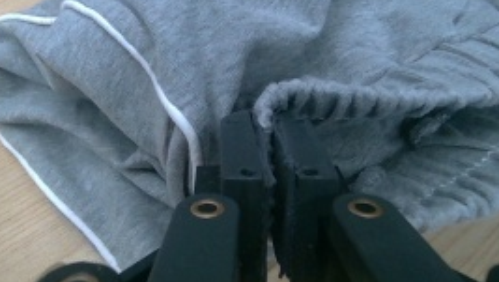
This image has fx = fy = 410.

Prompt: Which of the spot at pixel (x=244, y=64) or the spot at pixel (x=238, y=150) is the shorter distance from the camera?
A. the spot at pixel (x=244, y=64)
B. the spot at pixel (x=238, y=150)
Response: B.

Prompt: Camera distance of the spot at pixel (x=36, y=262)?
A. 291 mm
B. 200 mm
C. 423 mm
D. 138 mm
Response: D.

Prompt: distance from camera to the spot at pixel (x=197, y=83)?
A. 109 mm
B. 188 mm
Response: A.

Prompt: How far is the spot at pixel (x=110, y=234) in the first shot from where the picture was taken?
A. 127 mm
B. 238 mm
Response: A.

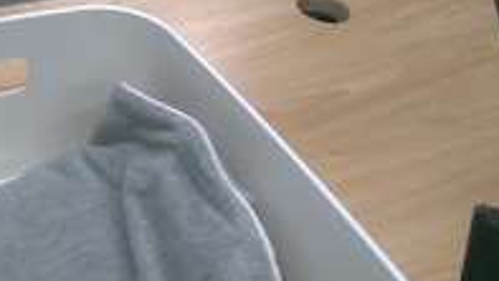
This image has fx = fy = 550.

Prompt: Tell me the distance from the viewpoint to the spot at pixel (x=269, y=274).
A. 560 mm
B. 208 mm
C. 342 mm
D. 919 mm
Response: B.

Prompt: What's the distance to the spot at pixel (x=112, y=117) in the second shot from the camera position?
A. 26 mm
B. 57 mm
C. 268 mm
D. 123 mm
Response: C.

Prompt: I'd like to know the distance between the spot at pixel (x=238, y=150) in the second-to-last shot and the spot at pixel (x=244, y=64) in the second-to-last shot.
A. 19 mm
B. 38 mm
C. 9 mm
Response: B.

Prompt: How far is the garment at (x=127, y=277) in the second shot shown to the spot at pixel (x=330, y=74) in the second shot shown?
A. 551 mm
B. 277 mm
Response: B.

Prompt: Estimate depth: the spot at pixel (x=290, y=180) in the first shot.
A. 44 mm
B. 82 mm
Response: B.

